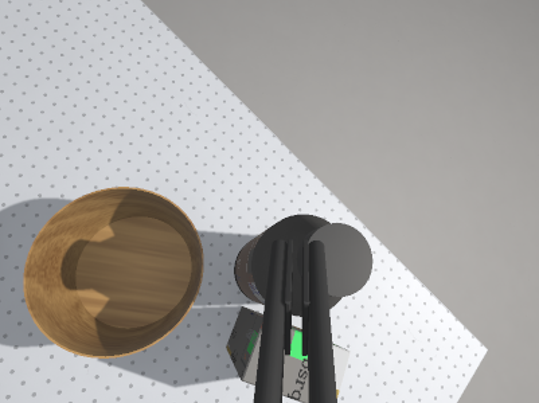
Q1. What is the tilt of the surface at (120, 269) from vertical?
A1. Approximately 90 deg

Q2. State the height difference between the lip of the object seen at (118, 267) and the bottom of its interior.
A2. Approximately 69 millimeters

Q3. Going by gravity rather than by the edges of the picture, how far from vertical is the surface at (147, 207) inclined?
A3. Approximately 7 deg

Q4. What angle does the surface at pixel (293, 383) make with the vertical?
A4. Approximately 90 deg

